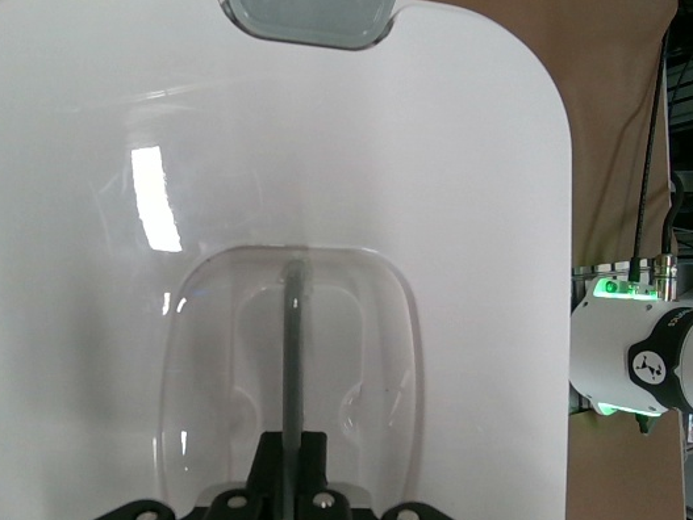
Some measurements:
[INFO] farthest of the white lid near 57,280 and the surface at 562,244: surface at 562,244
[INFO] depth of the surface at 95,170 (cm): 17.1
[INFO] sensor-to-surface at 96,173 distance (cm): 17.1
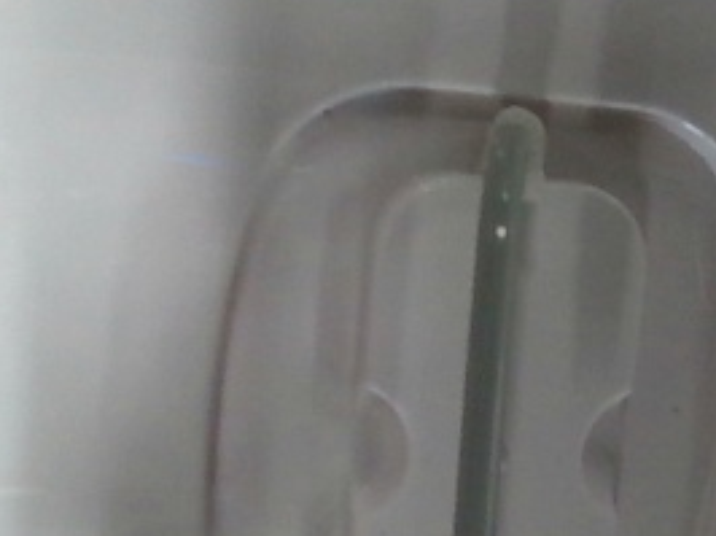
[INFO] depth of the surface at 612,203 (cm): 19.1
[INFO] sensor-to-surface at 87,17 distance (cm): 17.5
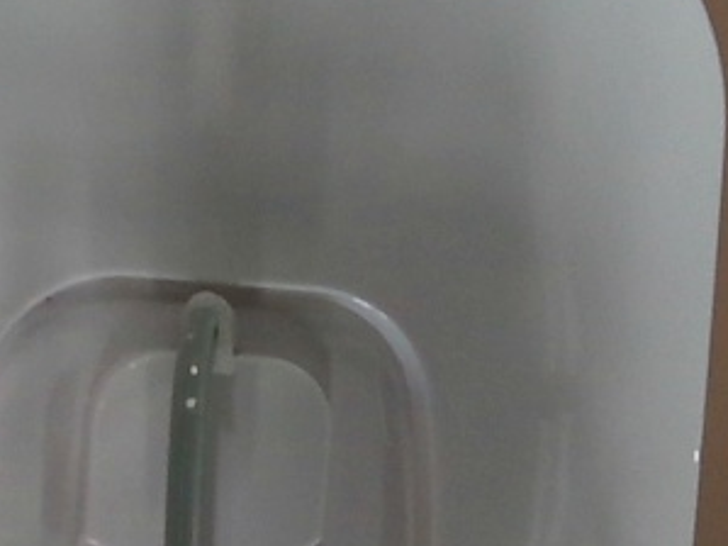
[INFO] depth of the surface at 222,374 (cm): 19.3
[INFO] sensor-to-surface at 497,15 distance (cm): 21.0
